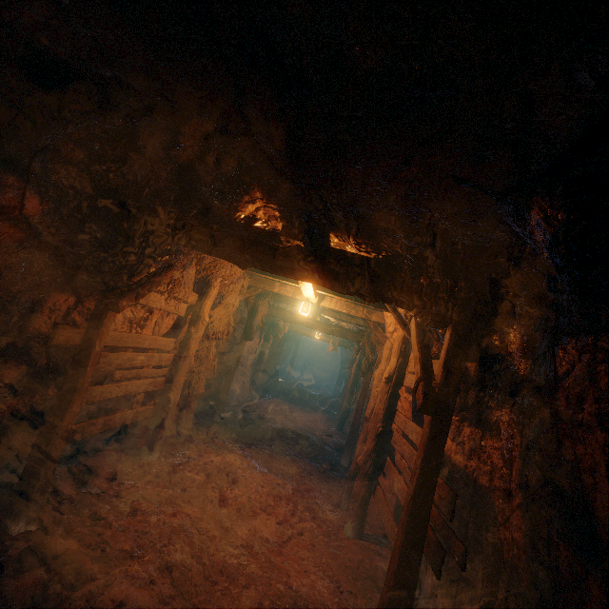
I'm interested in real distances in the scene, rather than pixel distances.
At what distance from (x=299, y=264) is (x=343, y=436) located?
10.8 m

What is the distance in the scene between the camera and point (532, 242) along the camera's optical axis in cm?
261

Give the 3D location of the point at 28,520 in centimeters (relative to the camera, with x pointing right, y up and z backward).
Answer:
(-319, -249, -351)

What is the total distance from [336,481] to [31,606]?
20.4 feet

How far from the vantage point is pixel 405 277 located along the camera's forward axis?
330 centimetres

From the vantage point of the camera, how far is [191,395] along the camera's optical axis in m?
7.16

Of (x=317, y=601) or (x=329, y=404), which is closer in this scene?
(x=317, y=601)

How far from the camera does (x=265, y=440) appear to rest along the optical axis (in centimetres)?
927

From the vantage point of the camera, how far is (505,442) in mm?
3068

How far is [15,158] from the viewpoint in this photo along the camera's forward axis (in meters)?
2.62

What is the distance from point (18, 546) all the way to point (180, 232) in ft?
12.6

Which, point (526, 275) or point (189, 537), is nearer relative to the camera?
point (526, 275)

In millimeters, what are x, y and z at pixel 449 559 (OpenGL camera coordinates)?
(1787, -3135, -3750)

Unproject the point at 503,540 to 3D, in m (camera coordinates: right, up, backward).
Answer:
(1.88, -2.23, -2.88)

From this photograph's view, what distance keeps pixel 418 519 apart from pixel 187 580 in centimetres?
270

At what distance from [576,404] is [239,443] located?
770 centimetres

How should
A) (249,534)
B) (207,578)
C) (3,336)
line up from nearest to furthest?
1. (3,336)
2. (207,578)
3. (249,534)

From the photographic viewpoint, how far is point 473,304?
9.99 ft

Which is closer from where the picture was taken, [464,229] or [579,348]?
[579,348]

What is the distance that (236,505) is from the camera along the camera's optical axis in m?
5.40

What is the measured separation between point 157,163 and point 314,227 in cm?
200

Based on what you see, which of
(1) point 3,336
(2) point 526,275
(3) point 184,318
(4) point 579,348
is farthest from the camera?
(3) point 184,318

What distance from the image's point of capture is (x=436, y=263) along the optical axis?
359 cm
